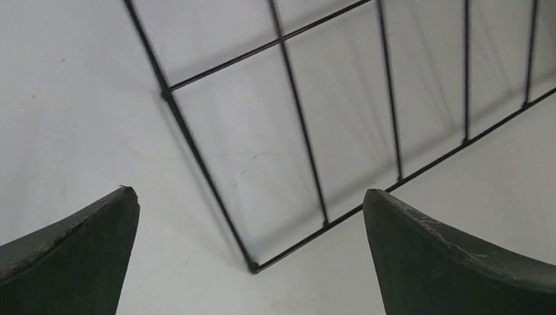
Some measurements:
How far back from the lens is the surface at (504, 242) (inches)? 16.3 inches from the camera.
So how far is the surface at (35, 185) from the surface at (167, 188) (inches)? Roughly 4.9 inches in a straight line.
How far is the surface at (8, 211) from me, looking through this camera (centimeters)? The depth is 34.9 centimeters.
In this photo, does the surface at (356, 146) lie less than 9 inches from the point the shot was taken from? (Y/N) N
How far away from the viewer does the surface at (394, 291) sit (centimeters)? Approximately 12.0 centimeters.
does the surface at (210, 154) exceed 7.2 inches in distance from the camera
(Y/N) Y
